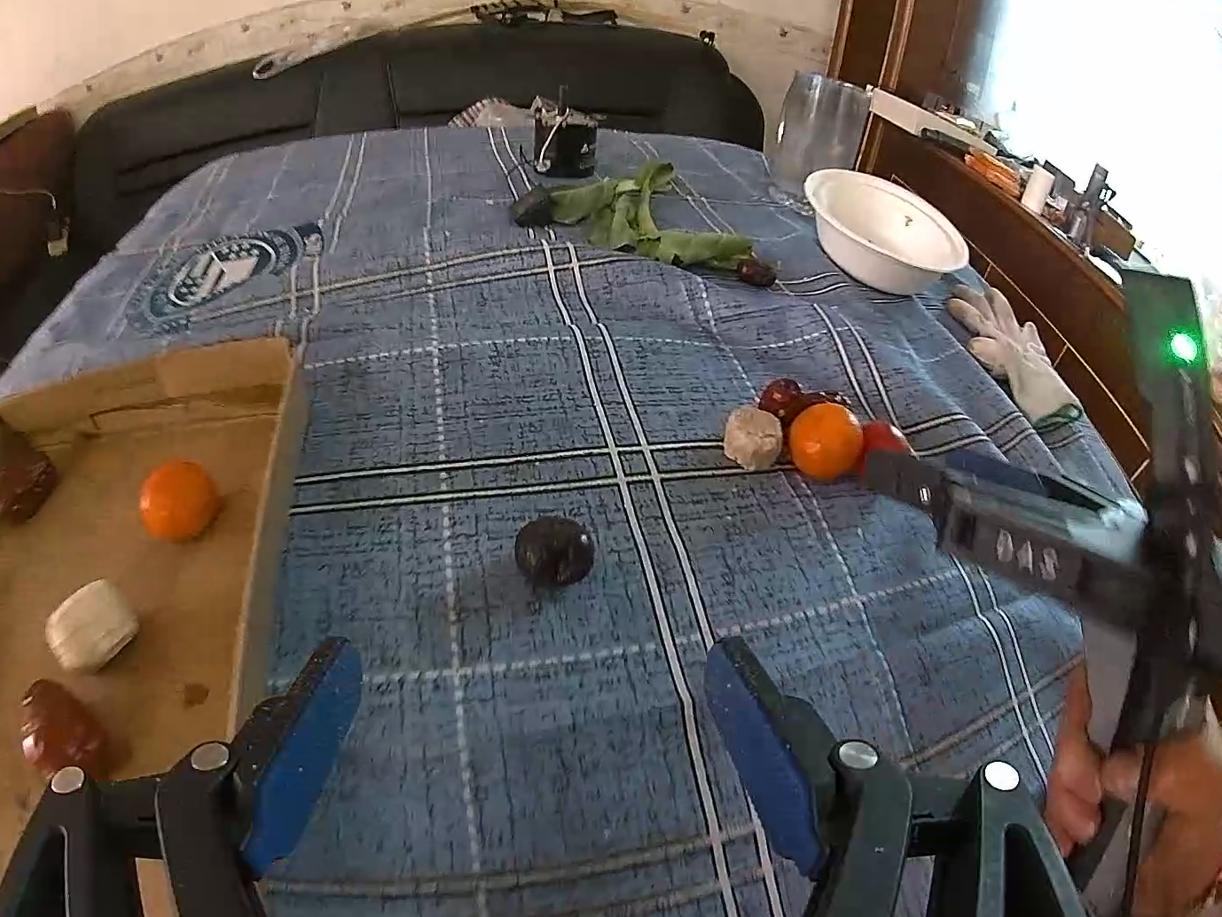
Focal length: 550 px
After a quarter turn counterclockwise, is the small orange at (179, 502) above or below the dark round fruit at (553, 545)?

Below

In a left-right flipped copy of this picture, which side would the small orange at (179, 502) be on relative to the dark round fruit at (553, 545), right or left?

Right

